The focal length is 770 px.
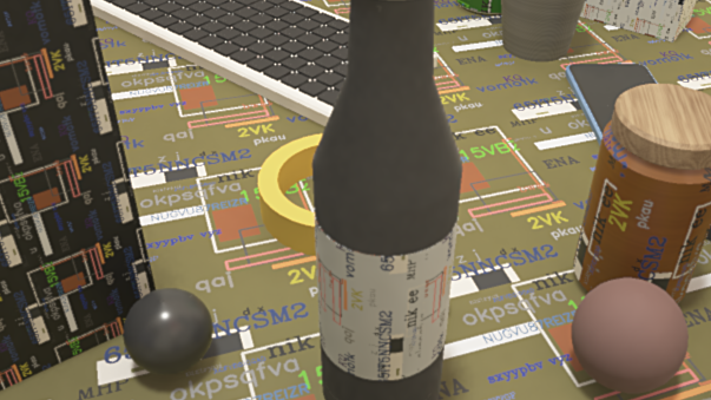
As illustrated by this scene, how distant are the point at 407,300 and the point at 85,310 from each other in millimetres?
176

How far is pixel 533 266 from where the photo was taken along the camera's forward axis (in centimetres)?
45.9

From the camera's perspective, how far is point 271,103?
1.979 feet

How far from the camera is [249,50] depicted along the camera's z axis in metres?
0.637

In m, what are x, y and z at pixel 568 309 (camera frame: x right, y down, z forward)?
(0.121, 0.062, 0.431)

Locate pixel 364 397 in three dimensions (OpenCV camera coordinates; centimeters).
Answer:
(0.5, 9.0, 35.4)

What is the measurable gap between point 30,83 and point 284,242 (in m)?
0.191

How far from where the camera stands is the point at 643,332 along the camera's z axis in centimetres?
35.1

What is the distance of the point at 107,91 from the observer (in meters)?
0.341

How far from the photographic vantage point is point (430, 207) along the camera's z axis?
0.288 m

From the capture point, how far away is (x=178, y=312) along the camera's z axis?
1.240ft

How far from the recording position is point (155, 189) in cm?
51.9

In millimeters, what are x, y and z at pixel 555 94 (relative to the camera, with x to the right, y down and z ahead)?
(163, -86, 615)

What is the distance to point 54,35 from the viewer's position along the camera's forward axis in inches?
12.41
